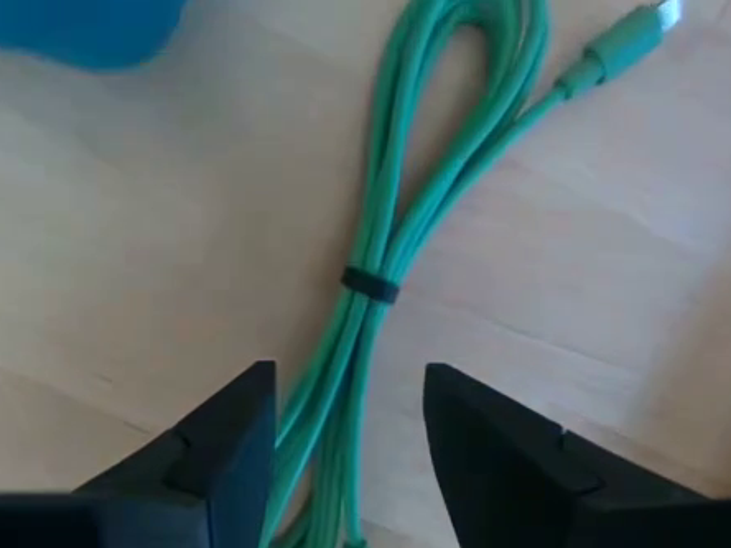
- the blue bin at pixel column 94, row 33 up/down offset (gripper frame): up: 68 millimetres
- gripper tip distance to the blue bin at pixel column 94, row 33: 92 millimetres
